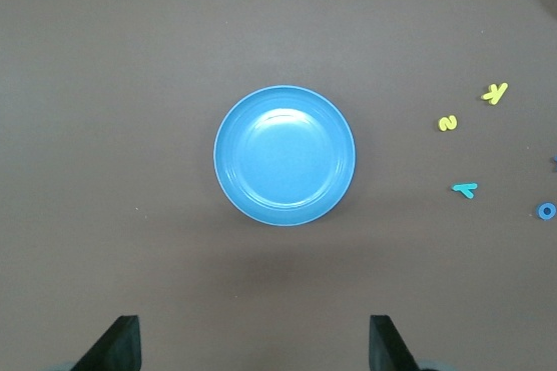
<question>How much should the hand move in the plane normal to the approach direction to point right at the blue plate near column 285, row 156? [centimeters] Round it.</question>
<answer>2 cm right / 6 cm up.</answer>
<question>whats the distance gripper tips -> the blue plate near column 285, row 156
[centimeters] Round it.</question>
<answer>41 cm.</answer>
